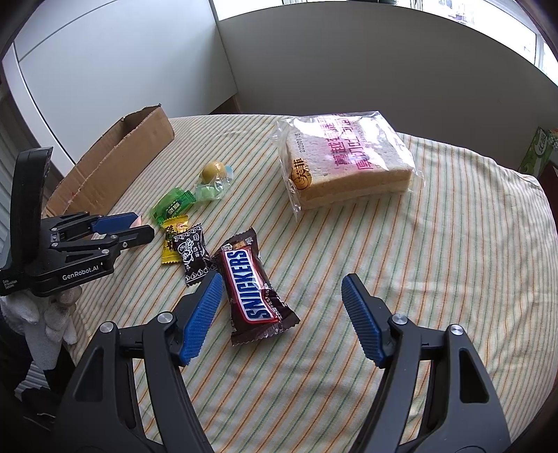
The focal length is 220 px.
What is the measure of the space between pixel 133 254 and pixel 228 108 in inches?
30.13

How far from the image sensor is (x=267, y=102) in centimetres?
71.9

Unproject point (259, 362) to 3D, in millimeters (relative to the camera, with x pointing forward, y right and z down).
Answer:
(114, -13, 90)

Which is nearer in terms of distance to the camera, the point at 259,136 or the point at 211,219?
the point at 211,219

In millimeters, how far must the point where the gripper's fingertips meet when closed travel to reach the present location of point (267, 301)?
16

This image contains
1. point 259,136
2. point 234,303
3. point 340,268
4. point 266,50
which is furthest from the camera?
point 266,50

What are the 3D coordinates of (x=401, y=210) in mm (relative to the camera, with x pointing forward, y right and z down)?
(160, 101, -8)

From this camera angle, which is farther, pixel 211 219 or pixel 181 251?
pixel 211 219

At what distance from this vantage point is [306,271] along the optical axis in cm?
14.8

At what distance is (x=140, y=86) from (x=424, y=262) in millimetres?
661

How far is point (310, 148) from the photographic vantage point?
16.3 cm

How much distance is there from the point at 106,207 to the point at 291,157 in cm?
25.9

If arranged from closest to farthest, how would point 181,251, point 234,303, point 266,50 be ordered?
point 234,303
point 181,251
point 266,50

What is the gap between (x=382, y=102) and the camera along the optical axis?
0.53 metres

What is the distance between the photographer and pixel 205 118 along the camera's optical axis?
326 mm

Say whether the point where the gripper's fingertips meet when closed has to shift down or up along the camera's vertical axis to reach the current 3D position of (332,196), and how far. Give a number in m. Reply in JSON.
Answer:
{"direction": "up", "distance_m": 0.055}

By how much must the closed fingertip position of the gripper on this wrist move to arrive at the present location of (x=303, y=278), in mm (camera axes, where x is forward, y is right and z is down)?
(16, 15, 4)

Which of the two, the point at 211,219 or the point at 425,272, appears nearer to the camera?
the point at 425,272

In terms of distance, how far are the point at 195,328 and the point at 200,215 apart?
13.8cm

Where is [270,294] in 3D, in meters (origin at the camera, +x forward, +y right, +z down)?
(0.129, -0.006, 0.046)

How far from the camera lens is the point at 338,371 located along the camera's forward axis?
0.10 metres

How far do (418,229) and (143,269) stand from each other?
0.801 feet

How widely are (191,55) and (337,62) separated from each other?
445 mm

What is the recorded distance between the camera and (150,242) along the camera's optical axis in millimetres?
188

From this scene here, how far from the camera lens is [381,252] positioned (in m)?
0.14

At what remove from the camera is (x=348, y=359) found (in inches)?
4.17

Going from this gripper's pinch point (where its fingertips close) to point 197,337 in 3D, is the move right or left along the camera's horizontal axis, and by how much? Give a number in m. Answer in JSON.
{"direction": "left", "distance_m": 0.035}
